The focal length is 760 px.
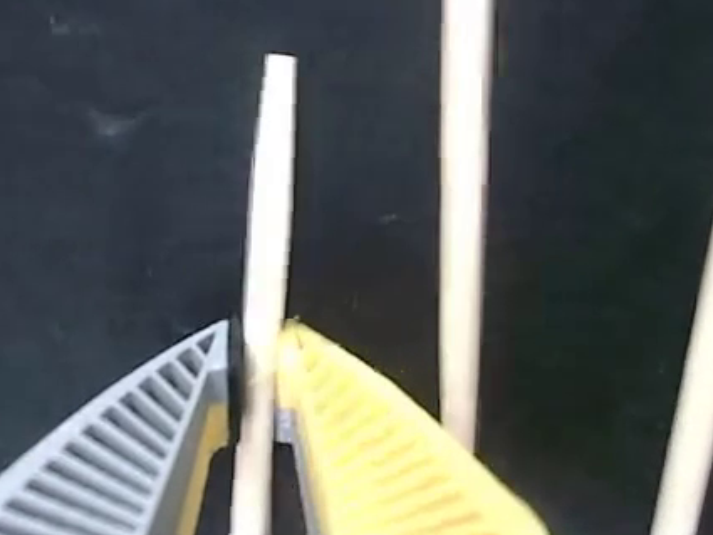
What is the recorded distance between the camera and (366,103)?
0.14 m

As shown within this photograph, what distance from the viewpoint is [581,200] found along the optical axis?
14.6 centimetres

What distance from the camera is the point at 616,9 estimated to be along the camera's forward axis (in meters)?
0.13

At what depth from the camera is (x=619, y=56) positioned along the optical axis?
0.14 meters

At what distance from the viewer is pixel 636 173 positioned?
145 millimetres
